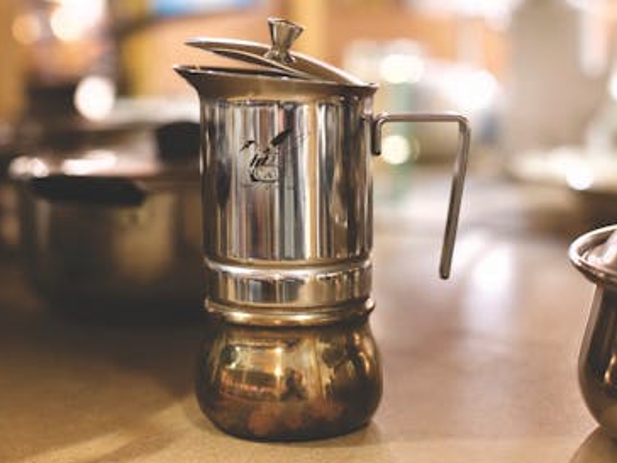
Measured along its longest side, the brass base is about 4 inches.
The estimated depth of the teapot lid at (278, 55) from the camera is 29 inches.
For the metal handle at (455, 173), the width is 2 inches.
